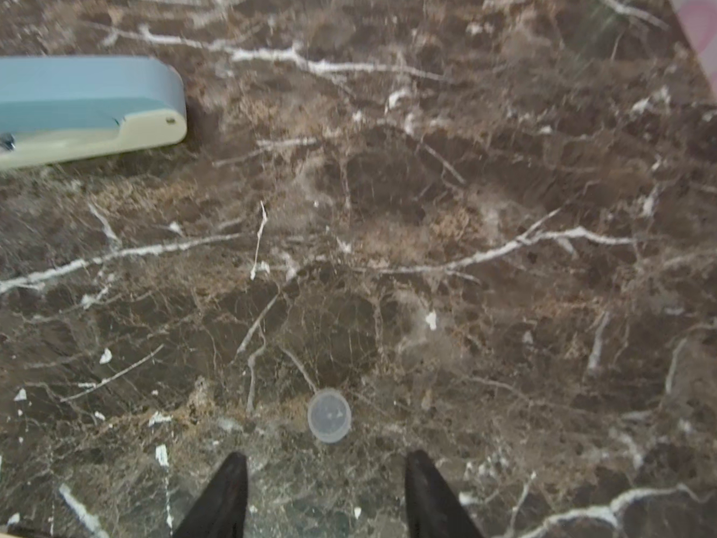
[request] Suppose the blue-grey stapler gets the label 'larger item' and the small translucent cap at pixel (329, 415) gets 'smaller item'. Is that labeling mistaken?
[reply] No.
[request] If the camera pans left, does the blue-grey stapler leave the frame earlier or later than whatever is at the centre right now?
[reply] Later.
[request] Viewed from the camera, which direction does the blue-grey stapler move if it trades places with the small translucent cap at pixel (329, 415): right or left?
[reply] Right.
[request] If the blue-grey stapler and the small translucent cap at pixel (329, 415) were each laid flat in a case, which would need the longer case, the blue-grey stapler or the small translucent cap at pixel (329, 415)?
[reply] The blue-grey stapler.
